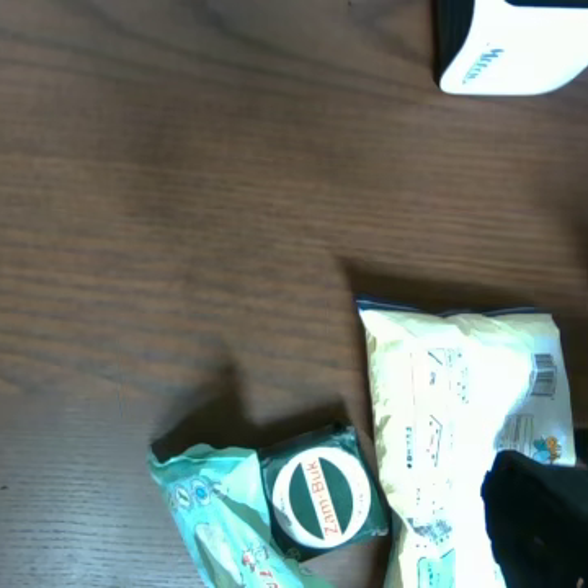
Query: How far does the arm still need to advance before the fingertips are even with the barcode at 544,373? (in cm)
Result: About 17.3 cm along the axis.
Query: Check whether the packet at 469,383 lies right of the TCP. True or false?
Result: True
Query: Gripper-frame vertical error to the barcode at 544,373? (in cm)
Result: Move the gripper 9.6 cm down.
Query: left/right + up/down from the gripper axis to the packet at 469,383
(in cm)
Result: It's 12.8 cm right and 9.0 cm down in the gripper's frame.
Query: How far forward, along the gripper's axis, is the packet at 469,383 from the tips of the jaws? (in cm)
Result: About 15.7 cm, forward only.
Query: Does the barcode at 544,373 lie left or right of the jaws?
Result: Hmm, right.
